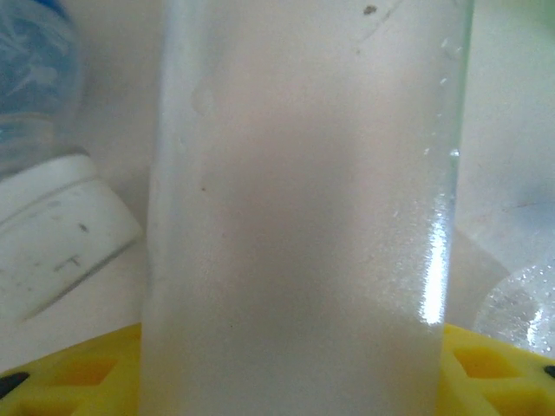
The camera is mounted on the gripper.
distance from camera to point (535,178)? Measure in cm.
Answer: 12.1
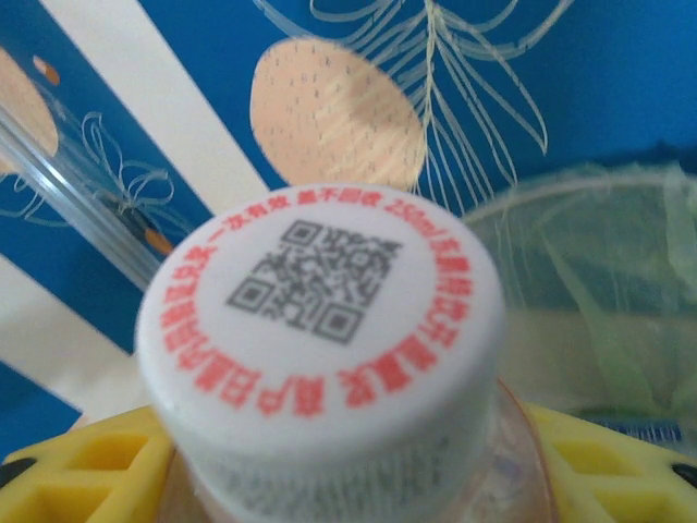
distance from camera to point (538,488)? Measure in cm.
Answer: 6.6
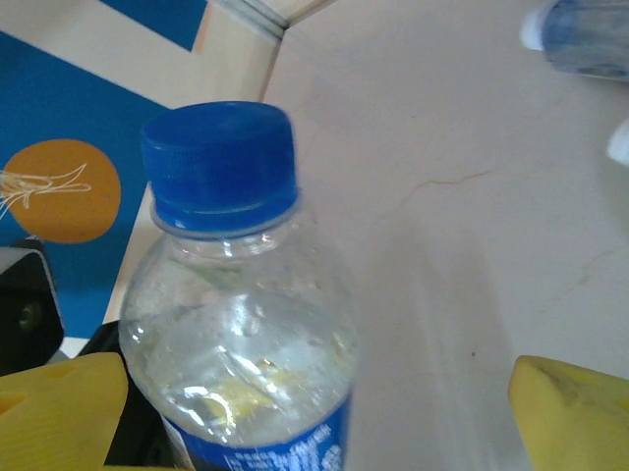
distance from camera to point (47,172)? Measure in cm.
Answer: 56.9
